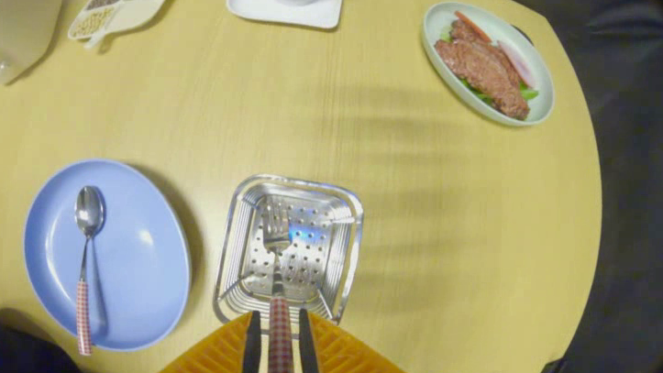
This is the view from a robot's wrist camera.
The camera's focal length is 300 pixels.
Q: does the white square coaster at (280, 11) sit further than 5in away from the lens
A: Yes
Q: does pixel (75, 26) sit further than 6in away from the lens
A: Yes
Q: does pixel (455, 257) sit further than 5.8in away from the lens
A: Yes
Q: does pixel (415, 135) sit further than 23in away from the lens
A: No
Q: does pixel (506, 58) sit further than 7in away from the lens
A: Yes
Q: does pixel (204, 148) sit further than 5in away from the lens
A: Yes
